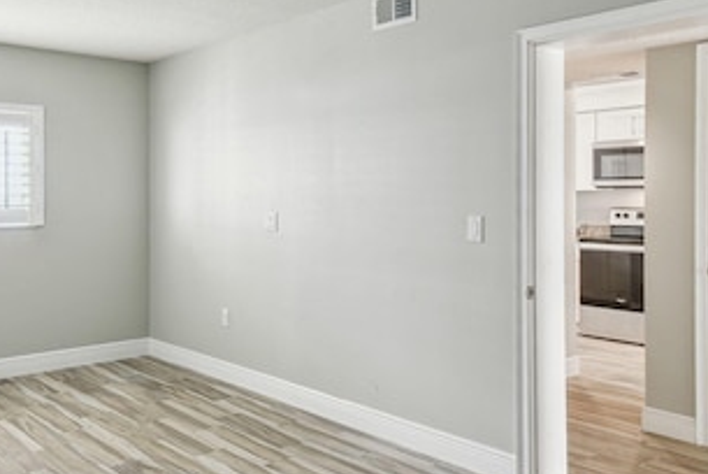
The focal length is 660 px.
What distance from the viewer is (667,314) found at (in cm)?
446

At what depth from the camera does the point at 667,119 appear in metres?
4.45

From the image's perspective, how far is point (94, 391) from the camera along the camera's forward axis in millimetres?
4647

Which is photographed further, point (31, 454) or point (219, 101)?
point (219, 101)

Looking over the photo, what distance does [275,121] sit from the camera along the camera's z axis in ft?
15.3

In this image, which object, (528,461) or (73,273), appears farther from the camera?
(73,273)

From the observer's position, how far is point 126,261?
18.6 ft

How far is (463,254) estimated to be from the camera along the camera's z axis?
365cm

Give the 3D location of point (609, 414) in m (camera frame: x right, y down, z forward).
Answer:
(1.62, 1.16, 4.80)

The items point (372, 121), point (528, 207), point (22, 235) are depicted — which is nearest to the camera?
point (528, 207)

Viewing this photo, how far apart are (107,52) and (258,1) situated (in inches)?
73.3

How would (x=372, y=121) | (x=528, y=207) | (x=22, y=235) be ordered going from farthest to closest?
(x=22, y=235) → (x=372, y=121) → (x=528, y=207)

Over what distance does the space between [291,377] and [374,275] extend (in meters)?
1.07

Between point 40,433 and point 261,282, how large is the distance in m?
1.81

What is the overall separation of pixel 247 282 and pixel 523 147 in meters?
2.33

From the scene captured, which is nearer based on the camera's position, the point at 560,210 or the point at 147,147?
the point at 560,210

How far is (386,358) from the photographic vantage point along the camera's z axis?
4001 mm

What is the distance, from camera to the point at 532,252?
11.3 feet

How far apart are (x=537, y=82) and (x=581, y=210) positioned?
5.01m

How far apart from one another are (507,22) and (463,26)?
245 mm

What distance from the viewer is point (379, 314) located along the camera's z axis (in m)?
4.04

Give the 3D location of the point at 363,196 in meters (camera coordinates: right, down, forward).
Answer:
(0.03, -0.25, 4.10)

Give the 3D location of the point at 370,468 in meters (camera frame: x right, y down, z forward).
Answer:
(0.05, 1.21, 3.57)
